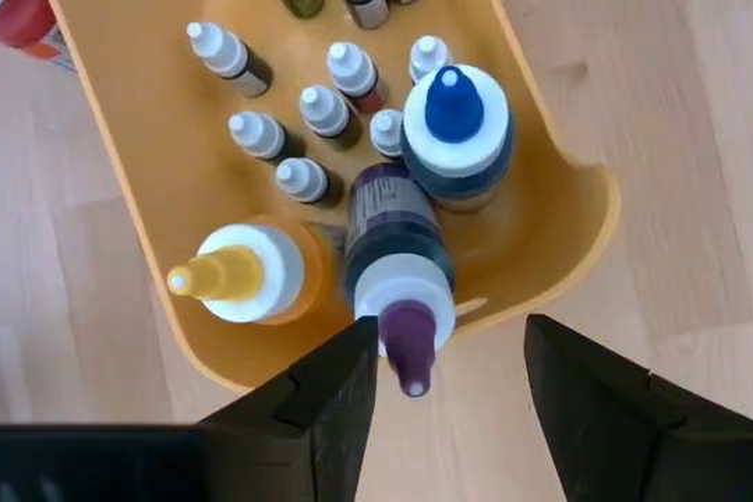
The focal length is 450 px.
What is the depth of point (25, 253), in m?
0.24
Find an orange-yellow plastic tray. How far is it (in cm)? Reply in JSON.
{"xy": [162, 109], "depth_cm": 17.4}
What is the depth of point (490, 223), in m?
0.20
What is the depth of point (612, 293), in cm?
20.2
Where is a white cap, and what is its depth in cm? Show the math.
Location: (301, 179)
Opposite edges: (301, 158), (301, 201)
Span in pixels = 201 - 158 = 43 px
Real span ≈ 1.7 cm
Distance from the camera = focal length · real span / span in pixels = 450 · 1.7 / 43 = 17.8 cm
